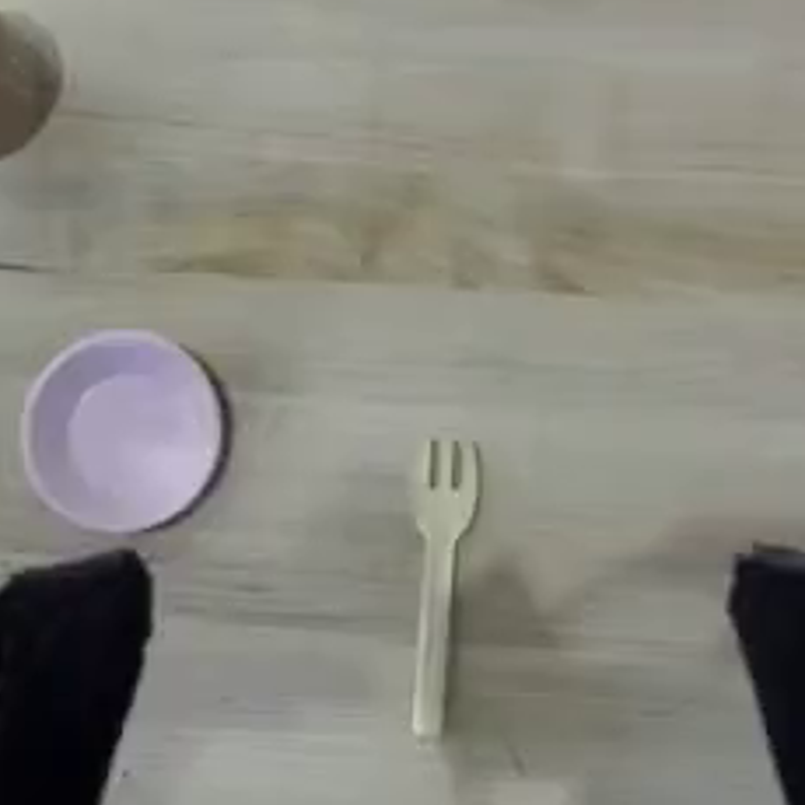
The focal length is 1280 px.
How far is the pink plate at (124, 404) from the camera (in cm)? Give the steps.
True size ≈ 7.9 cm
Opposite edges: (22, 430), (222, 430)
Apparent size = 222 − 22 = 200 px
Distance from the camera = focal length × true size / apparent size = 1280 × 7.9 / 200 = 50.6 cm
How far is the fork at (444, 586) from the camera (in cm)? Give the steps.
True size ≈ 9.6 cm
Opposite edges: (444, 442), (444, 694)
Apparent size = 694 − 442 = 252 px
Distance from the camera = focal length × true size / apparent size = 1280 × 9.6 / 252 = 48.8 cm
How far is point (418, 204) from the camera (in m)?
0.505
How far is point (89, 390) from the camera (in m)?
0.504
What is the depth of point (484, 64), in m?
0.508
